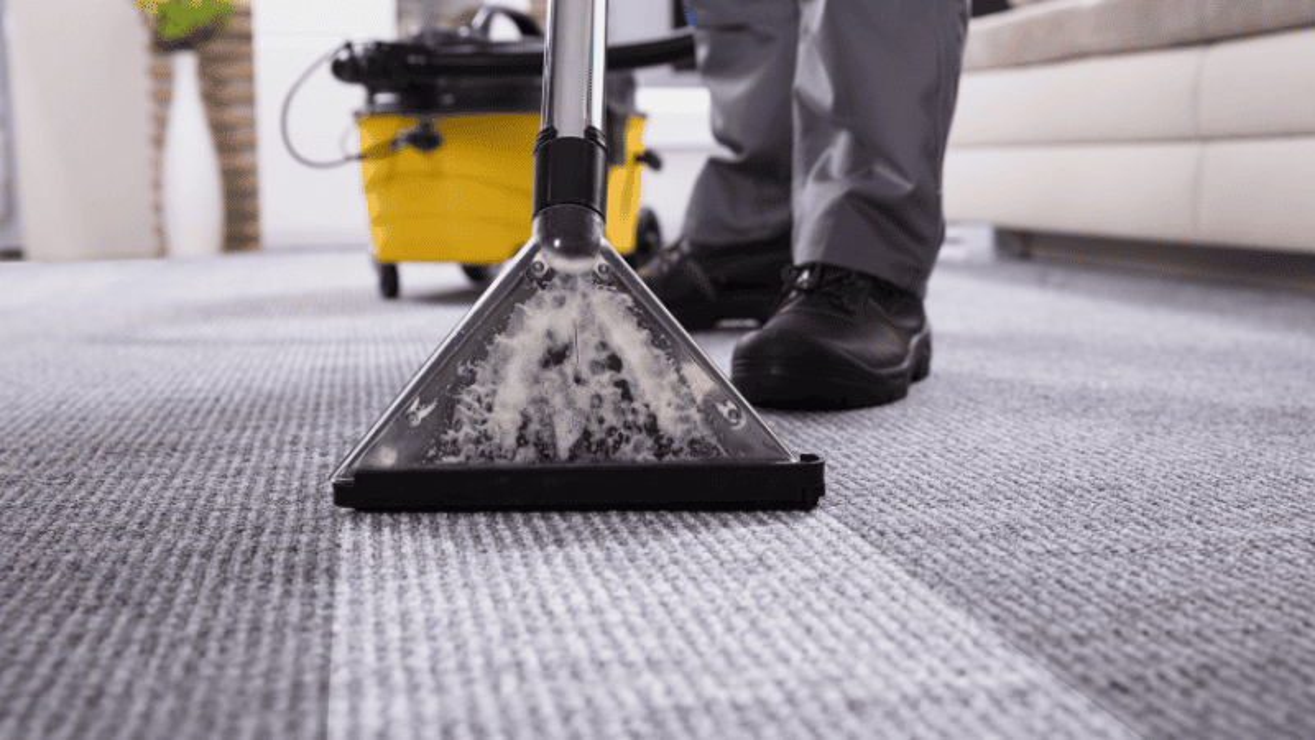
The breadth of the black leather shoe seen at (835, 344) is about 11 centimetres.
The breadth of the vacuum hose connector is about 4 centimetres.
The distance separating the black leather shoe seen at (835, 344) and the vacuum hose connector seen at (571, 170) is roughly 35 centimetres.
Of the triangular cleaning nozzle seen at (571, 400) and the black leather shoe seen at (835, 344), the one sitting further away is the black leather shoe.
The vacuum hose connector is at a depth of 86 centimetres.
